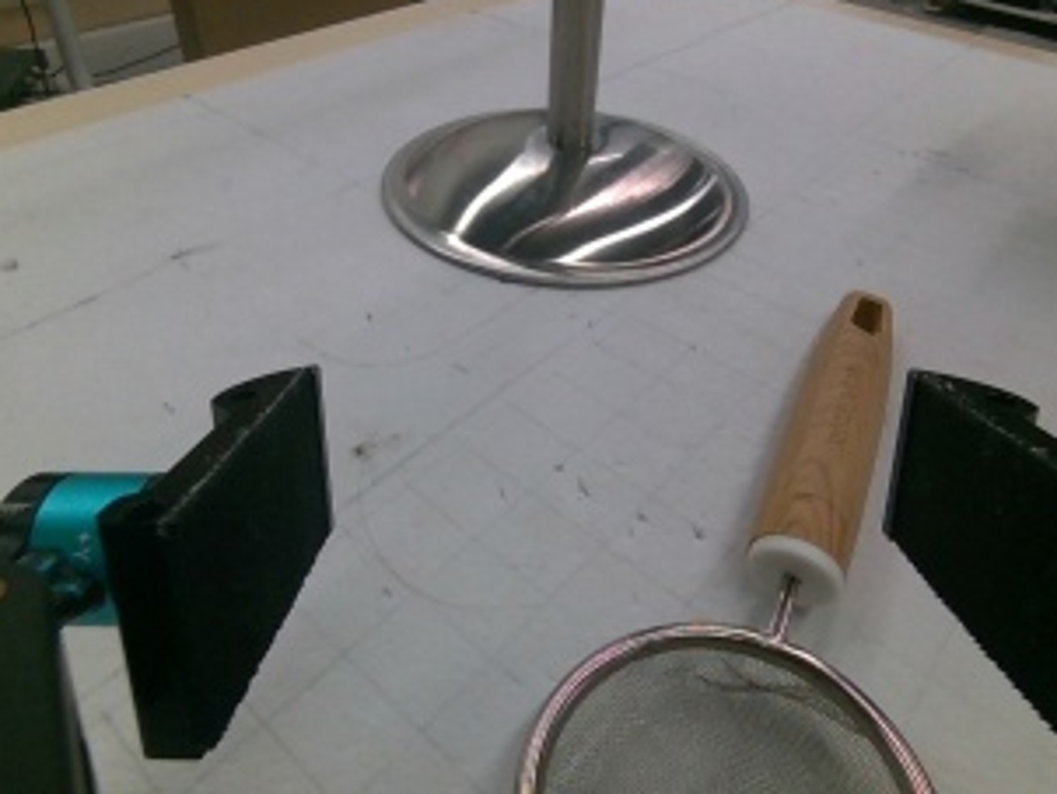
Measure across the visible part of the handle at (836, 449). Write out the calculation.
Real size ~ 2.1 cm
Endpoints: (784, 434), (871, 459)
Size in the image = sqrt((871 - 784)**2 + (459 - 434)**2) = 91 px
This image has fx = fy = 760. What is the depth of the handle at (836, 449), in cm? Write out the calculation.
Distance = focal length * real size / size in the image = 760 * 2.1 / 91 = 17.5 cm
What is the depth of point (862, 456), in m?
0.185
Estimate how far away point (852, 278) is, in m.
0.274
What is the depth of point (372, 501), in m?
0.187
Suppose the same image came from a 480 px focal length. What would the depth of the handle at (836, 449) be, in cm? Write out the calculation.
Distance = focal length * real size / size in the image = 480 * 2.1 / 91 = 11.1 cm
